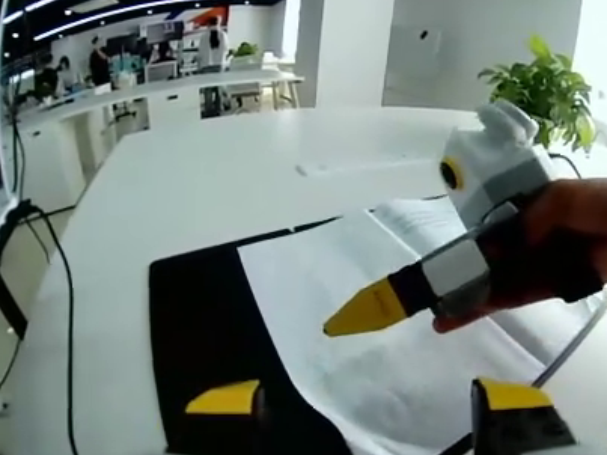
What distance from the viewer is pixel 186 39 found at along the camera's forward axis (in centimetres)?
409.1

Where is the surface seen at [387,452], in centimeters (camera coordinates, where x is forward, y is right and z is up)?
(16.8, 4.9, -15.0)

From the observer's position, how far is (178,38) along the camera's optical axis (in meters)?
4.08

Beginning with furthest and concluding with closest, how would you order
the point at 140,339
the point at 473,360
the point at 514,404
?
the point at 140,339, the point at 473,360, the point at 514,404

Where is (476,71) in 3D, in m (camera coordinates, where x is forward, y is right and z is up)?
(2.433, 1.566, 1.526)

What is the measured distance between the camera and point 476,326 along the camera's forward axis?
24.8 centimetres

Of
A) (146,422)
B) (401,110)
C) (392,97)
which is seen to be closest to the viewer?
(146,422)

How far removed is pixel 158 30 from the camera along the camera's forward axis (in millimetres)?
3863

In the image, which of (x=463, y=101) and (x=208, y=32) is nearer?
(x=463, y=101)

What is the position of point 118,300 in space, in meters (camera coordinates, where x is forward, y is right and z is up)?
(0.302, -0.209, -0.076)

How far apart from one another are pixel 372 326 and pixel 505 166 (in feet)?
0.42

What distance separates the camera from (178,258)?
0.36 metres

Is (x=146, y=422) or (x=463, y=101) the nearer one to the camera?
(x=146, y=422)

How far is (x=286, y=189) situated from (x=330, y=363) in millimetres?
332

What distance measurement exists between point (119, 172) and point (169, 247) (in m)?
0.38

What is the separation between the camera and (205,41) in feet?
12.46

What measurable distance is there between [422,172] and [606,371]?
483mm

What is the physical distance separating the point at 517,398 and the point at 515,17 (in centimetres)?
316.1

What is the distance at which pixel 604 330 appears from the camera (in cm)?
21.8

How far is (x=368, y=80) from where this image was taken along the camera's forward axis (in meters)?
2.89

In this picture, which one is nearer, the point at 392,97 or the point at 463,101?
the point at 463,101

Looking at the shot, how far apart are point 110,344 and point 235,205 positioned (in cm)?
27.6

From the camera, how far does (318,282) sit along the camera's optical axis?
32.0 cm
